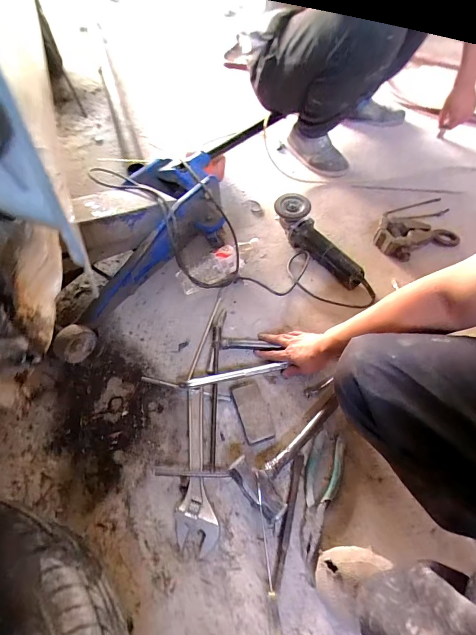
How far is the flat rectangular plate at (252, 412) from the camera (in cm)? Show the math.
Edge pixels: (242, 381), (264, 442)
True size across the line of sight ≈ 12.5 cm
Apparent size = √((264 - 242)² + (442 - 381)²) = 65 px
Focal length ≈ 330 px
Depth = focal length · true size / apparent size = 330 · 12.5 / 65 = 63.5 cm
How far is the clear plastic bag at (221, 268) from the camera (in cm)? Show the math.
Edge pixels: (181, 285), (259, 242)
True size across the line of sight ≈ 22.2 cm
Apparent size = √((259 - 181)² + (285 - 242)²) = 89 px
Depth = focal length · true size / apparent size = 330 · 22.2 / 89 = 82.3 cm
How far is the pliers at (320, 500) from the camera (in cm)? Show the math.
Edge pixels: (337, 434), (312, 586)
True size across the line of sight ≈ 26.0 cm
Apparent size = √((337 - 312)² + (586 - 434)²) = 154 px
Depth = focal length · true size / apparent size = 330 · 26.0 / 154 = 55.7 cm
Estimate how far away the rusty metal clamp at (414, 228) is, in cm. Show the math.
Edge pixels: (374, 234), (447, 212)
True size across the line of sight ≈ 20.5 cm
Apparent size = √((447 - 374)² + (234 - 212)²) = 76 px
Depth = focal length · true size / apparent size = 330 · 20.5 / 76 = 89.0 cm
